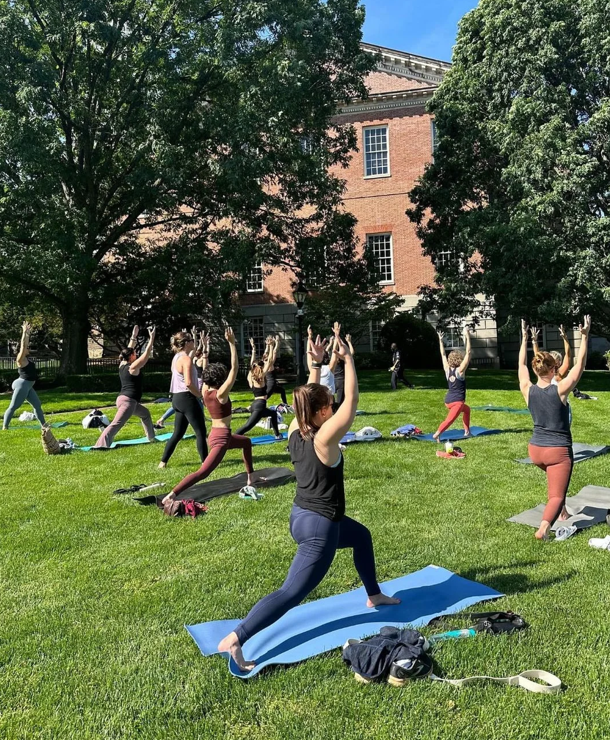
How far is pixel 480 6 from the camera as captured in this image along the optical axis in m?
24.5

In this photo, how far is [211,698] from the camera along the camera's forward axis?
11.2 ft

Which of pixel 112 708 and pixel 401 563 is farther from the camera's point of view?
pixel 401 563

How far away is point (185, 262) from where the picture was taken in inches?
901

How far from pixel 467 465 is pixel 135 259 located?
2167 cm

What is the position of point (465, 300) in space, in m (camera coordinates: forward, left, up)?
(25.84, -7.29, 3.14)

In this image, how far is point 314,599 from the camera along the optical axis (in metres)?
4.75

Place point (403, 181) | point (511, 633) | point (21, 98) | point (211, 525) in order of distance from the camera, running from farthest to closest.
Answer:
point (403, 181), point (21, 98), point (211, 525), point (511, 633)

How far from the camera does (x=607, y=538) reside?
18.4ft

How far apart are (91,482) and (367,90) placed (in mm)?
21838

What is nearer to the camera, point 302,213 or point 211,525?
point 211,525

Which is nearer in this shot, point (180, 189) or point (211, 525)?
point (211, 525)

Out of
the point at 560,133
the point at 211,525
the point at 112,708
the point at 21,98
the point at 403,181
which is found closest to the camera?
the point at 112,708

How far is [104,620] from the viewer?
438cm

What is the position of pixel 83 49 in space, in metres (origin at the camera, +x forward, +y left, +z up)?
(22.15, 8.56, 12.36)

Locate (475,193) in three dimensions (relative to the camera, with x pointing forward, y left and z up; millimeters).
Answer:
(25794, -7740, 7987)

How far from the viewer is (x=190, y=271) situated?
887 inches

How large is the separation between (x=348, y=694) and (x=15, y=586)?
320 centimetres

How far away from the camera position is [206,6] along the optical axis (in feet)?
71.2

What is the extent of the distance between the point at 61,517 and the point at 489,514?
5083 mm

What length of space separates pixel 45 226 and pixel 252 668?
20.1 meters

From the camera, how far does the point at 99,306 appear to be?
28014mm

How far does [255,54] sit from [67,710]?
21968 mm
